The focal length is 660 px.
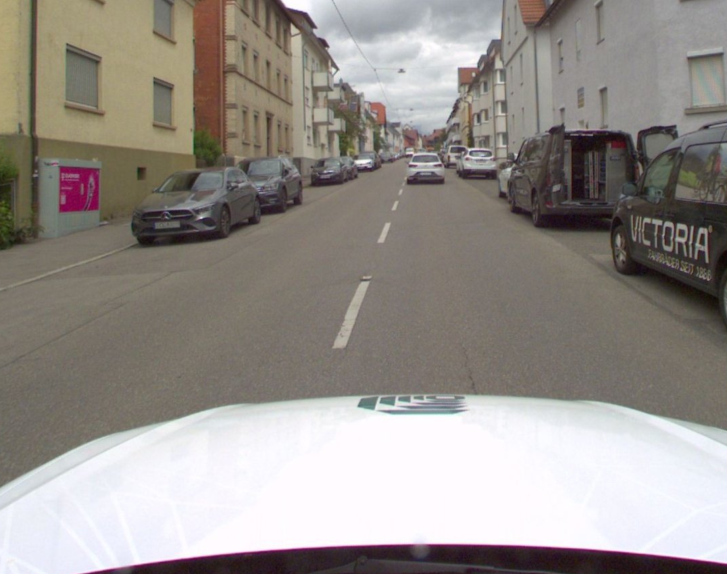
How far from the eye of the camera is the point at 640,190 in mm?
7583

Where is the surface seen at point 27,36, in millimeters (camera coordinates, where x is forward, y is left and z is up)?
(13633, 7146, 5265)

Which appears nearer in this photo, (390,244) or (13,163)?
(390,244)

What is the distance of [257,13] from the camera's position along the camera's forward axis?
32670 mm

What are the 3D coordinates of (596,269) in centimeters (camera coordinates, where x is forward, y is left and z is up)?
(852, -306, 24)

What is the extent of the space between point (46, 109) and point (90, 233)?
2896 millimetres

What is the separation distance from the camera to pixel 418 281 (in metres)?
7.91

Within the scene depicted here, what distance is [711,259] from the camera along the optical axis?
5.87 m

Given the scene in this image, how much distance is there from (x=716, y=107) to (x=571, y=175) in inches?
242

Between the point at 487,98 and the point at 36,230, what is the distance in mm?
52307

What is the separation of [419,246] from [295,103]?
38.0 meters

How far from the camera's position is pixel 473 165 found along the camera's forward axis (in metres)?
34.1

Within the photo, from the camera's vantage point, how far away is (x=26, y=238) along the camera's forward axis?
46.0 ft

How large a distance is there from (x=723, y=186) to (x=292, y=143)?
1502 inches

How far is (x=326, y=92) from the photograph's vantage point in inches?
2261

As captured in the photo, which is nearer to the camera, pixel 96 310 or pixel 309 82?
pixel 96 310

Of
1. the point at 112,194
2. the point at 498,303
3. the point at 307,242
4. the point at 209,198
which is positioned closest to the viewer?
the point at 498,303

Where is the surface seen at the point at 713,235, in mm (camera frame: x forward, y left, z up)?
(5613, -3087, 443)

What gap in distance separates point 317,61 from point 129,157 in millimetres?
37060

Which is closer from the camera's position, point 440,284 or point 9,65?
point 440,284

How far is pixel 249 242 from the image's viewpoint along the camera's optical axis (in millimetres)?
12587

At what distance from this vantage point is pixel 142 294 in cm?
835

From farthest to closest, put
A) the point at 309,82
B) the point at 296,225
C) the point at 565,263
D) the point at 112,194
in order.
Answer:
the point at 309,82
the point at 112,194
the point at 296,225
the point at 565,263
